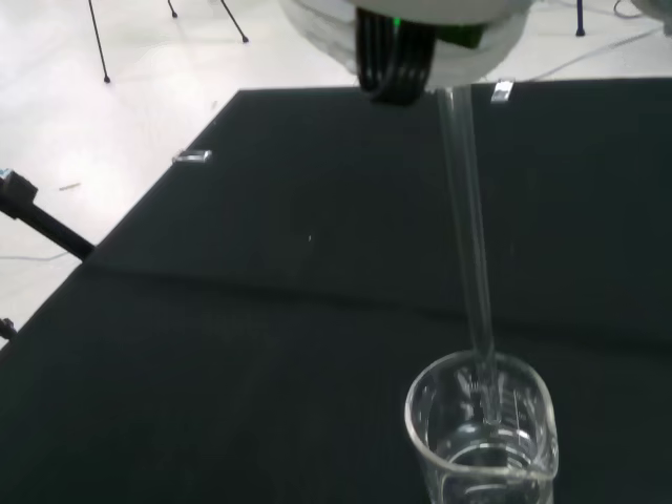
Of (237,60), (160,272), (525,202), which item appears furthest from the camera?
(237,60)

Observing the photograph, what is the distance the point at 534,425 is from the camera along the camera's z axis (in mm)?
318

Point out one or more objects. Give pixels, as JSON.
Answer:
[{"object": "rod", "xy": [470, 242]}]

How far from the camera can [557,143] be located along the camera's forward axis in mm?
602

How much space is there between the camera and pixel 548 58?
2.195 meters

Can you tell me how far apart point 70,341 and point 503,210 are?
383mm

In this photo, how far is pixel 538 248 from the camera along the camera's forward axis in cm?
50.5

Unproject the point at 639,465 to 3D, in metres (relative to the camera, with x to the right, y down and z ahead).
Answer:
(0.168, 0.119, 0.361)

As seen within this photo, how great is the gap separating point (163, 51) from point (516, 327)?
117.54 inches

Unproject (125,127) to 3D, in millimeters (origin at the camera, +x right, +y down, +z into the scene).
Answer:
(-858, -505, 2594)

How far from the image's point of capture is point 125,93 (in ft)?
9.303

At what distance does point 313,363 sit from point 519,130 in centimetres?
32.4

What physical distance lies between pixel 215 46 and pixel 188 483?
9.294 ft

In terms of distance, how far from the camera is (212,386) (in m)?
0.474

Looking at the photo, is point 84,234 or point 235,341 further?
point 84,234

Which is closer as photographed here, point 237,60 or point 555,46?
point 555,46

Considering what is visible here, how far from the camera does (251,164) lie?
2.287ft

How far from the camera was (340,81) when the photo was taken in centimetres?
245.0
